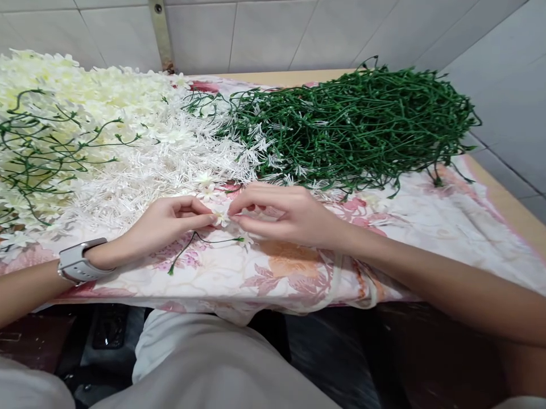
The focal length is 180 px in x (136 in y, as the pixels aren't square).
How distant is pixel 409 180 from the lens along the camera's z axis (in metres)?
0.368

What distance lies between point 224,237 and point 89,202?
186mm

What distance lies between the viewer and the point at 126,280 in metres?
0.160

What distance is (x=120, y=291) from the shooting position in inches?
6.03

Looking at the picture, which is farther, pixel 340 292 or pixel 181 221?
pixel 340 292

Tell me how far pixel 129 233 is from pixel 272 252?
0.553 ft

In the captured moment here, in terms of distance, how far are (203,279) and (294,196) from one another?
154 millimetres

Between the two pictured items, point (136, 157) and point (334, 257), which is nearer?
point (136, 157)

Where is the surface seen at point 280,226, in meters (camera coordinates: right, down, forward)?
(0.005, 0.026, 0.181)

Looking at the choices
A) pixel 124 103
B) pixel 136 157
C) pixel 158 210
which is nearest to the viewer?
pixel 158 210

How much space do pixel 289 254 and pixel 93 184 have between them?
274mm

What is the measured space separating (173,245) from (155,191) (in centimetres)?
9.8

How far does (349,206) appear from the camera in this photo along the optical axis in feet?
0.994

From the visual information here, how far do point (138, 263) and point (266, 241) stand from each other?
0.534 feet

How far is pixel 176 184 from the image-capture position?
21.9 cm

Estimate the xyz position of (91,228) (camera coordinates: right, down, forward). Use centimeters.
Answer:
(-22.9, 4.3, 16.6)

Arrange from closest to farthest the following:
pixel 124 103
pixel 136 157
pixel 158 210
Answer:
pixel 158 210 → pixel 136 157 → pixel 124 103

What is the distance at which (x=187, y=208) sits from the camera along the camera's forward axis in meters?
0.202

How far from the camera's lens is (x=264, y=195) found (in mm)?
169

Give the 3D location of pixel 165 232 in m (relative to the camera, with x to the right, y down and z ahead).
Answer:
(-0.098, 0.036, 0.149)

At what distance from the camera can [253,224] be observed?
0.596 feet

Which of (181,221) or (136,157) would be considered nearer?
(181,221)

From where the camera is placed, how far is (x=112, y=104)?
0.212 meters
